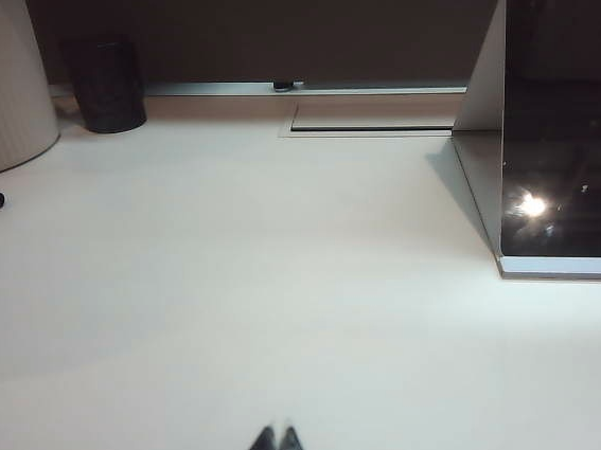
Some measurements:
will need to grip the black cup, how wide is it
about 7.3 cm

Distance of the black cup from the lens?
about 52.7 cm

